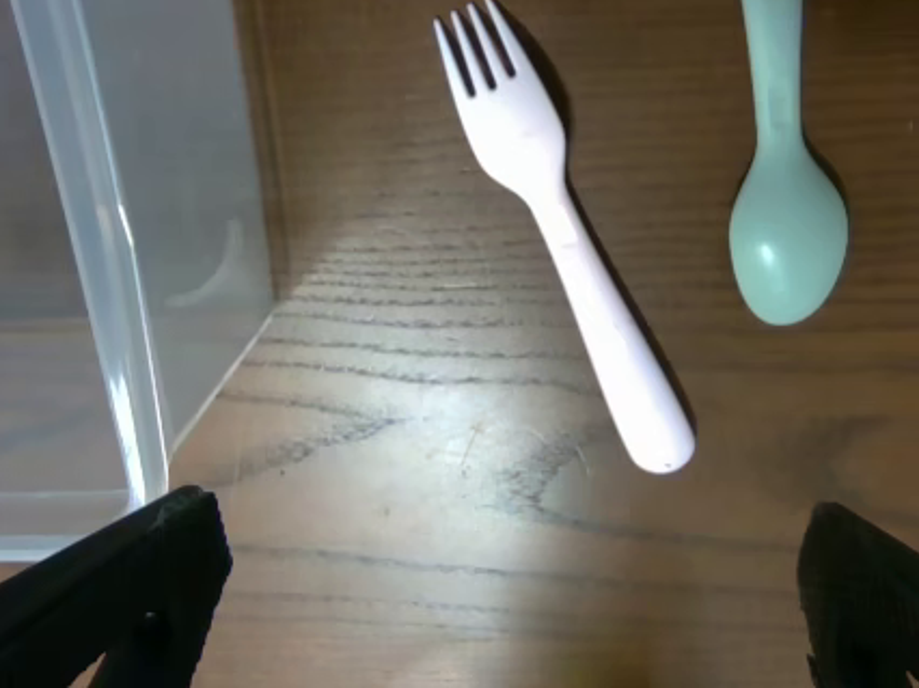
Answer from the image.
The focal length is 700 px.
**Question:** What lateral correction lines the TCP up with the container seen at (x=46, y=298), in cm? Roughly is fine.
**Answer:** 15 cm to the left, approximately.

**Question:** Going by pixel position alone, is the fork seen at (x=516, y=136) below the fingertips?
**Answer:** No.

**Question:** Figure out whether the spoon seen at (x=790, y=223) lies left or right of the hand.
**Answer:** Hmm, right.

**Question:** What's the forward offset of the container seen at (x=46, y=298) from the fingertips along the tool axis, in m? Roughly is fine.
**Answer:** Around 0.14 m forward.

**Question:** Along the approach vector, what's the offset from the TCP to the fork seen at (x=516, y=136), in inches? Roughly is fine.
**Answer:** About 5 in along the axis.

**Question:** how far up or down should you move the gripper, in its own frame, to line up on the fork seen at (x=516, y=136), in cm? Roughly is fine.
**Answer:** The gripper should go 3 cm up.

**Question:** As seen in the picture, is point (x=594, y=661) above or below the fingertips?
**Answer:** In the picture, point (x=594, y=661) is below the fingertips.

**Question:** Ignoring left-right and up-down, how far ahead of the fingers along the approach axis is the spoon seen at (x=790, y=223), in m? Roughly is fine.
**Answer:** 0.12 m.

